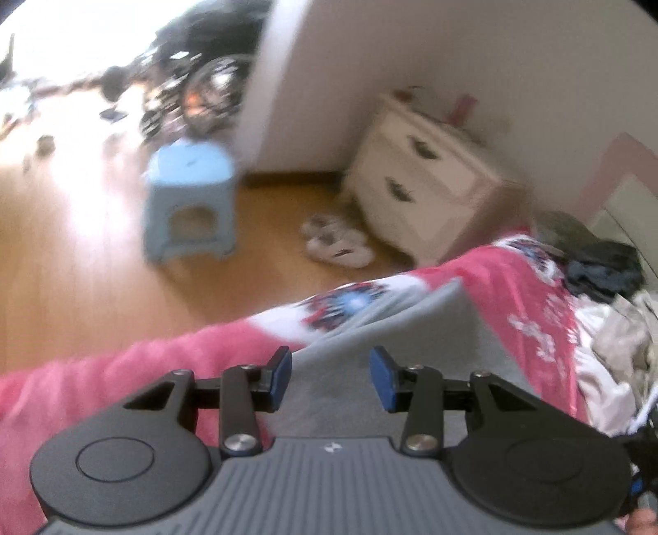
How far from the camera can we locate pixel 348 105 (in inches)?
43.25

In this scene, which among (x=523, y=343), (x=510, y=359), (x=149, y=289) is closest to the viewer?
(x=510, y=359)

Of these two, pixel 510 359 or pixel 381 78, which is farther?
pixel 381 78

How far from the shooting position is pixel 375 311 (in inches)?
12.56

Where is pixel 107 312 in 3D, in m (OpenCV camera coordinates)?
(-0.613, 0.076, 0.677)

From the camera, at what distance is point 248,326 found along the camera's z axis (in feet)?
0.91

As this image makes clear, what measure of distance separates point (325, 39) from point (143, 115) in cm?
94.1

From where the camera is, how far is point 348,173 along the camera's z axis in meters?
1.23

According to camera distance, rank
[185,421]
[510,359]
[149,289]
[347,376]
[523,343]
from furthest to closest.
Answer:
[149,289] > [523,343] > [510,359] > [347,376] > [185,421]

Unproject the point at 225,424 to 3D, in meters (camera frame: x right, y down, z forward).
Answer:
(-0.026, 0.034, 0.067)

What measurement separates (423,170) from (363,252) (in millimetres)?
364

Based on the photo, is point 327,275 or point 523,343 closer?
point 523,343

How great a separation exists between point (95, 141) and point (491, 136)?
188.1 cm

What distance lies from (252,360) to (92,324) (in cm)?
69.3

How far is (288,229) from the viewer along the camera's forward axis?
1140 mm

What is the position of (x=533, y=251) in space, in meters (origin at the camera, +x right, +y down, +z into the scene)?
(0.501, -0.084, 0.658)

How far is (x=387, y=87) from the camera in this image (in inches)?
42.47

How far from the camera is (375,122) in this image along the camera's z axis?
3.450 feet

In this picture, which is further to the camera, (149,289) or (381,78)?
(381,78)

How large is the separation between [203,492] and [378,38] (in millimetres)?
1283

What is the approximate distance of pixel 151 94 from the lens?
3.597 ft

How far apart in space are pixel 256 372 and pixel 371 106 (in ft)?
4.29

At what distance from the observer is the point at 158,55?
0.91 m
